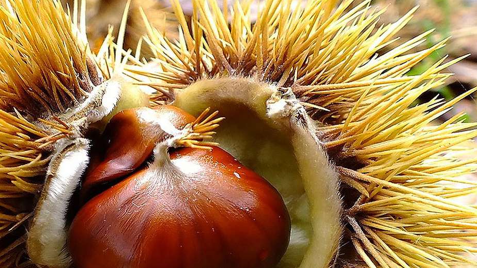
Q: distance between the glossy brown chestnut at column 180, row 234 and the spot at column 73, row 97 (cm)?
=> 3
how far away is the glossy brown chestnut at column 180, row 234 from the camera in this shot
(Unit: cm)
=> 10
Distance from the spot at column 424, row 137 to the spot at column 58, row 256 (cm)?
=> 5
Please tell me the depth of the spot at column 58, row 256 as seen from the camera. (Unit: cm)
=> 11
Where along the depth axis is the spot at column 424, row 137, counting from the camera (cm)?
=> 10
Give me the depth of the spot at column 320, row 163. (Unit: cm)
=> 10
